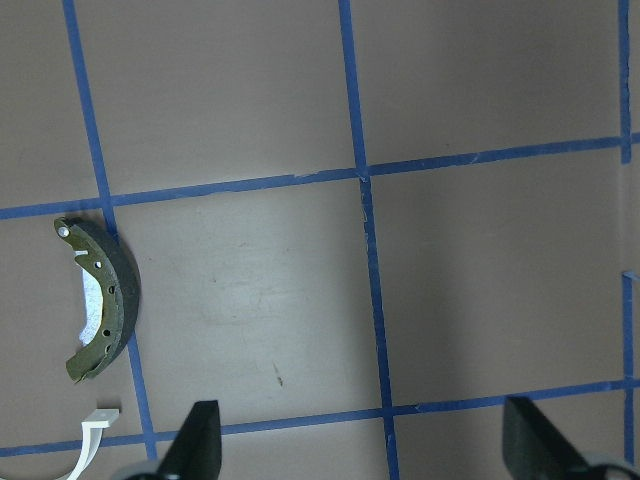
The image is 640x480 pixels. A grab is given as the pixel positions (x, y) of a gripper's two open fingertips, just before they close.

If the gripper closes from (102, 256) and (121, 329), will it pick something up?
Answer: No

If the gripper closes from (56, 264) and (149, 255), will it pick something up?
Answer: Yes

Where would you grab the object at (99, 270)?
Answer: [[76, 298], [147, 299]]

